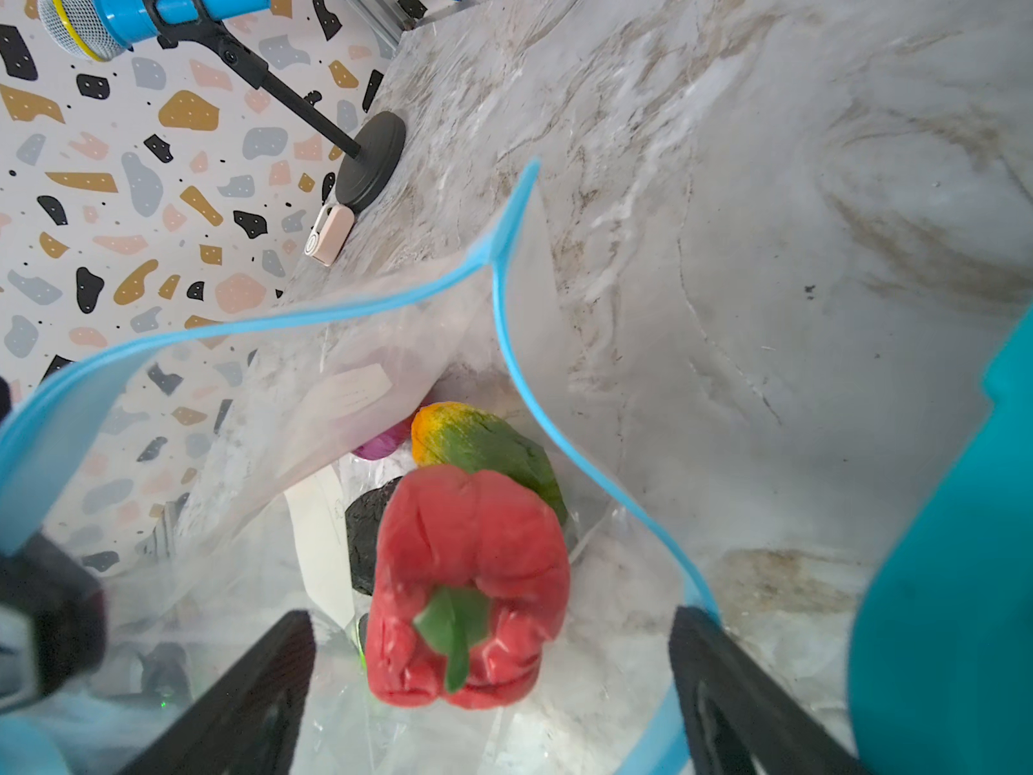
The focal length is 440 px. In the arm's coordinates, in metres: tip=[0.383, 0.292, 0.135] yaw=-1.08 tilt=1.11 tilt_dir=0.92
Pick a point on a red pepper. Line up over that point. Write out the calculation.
Red pepper: pixel (465, 576)
Where the gripper would land: (674, 627)
Error right in the image ≈ -0.019 m
Error up in the image ≈ 0.013 m
Image right, in the arm's axes = (cos(yaw), sin(yaw)) = (cos(-1.08), sin(-1.08)) = (0.471, -0.882)
Image up, in the arm's axes = (-sin(yaw), cos(yaw)) = (0.882, 0.471)
Move = error right × image right + error up × image up = -0.019 × (0.471, -0.882) + 0.013 × (0.882, 0.471) = (0.003, 0.023) m
Target = tip + move = (0.383, 0.292) + (0.003, 0.023) = (0.386, 0.315) m
Distance to move = √(0.003² + 0.023²) = 0.023 m
Lined up before the move (within 0.02 m)? 0.023 ≥ 0.02, so no
